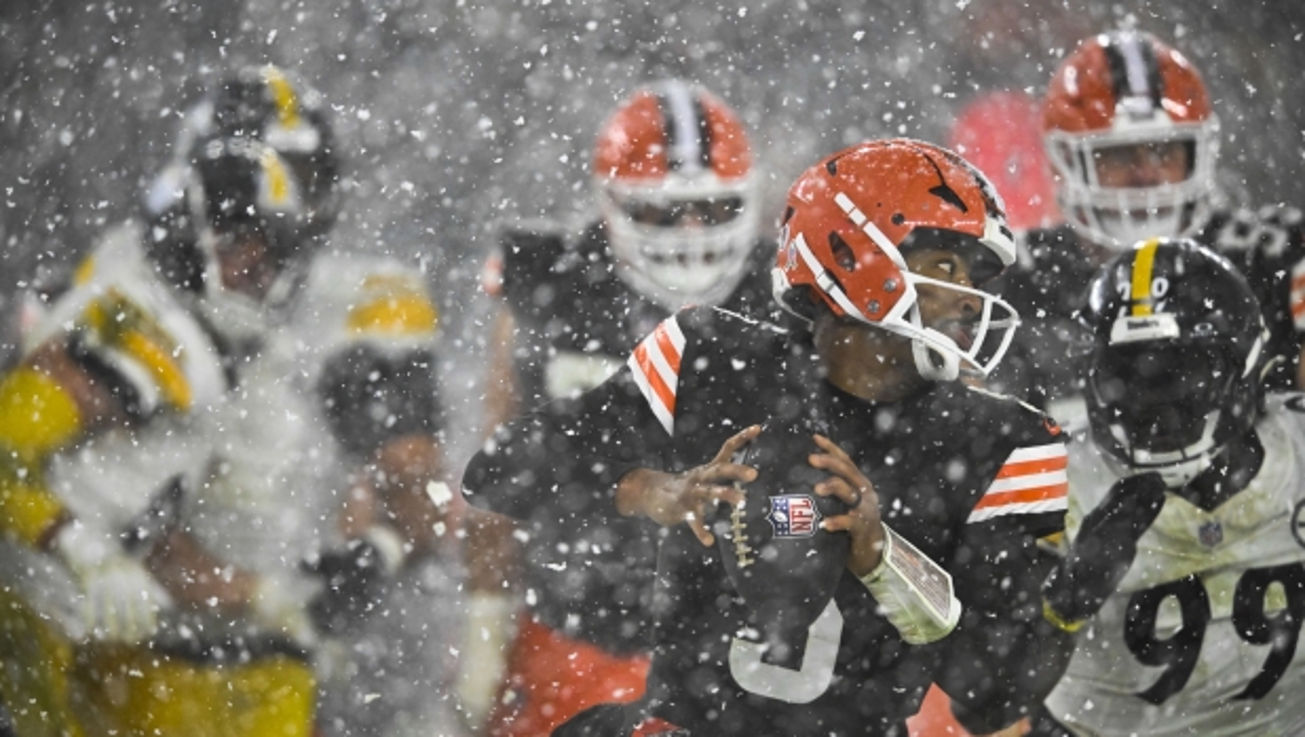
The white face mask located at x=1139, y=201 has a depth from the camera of 3.3 m.
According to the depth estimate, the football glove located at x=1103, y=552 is 3.4 m from the camera.
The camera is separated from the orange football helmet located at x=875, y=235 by 3.0 m.
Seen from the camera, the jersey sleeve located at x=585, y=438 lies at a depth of 3.1 m.
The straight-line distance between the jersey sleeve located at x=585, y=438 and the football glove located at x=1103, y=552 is 0.8 m.
